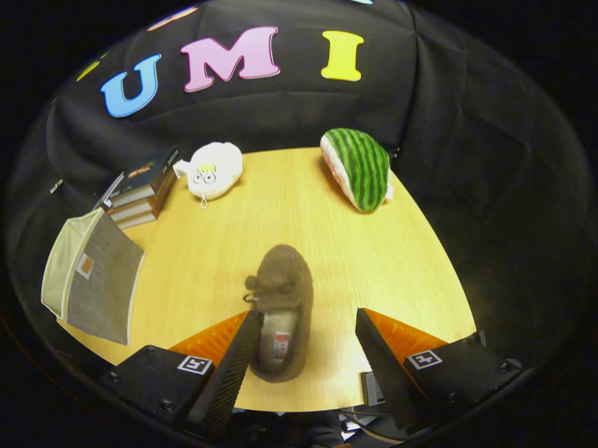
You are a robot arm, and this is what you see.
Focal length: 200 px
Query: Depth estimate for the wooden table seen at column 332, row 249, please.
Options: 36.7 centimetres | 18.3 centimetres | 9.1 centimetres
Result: 36.7 centimetres
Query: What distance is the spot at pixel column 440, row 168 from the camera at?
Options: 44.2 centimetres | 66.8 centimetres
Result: 66.8 centimetres
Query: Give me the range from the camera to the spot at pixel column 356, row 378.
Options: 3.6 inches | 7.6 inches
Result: 7.6 inches
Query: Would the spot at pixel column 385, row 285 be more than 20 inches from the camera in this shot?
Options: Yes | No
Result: No
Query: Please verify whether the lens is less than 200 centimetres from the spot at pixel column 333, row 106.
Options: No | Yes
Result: Yes
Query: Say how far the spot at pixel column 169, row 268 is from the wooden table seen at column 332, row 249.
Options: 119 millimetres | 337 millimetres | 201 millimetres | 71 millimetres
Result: 337 millimetres
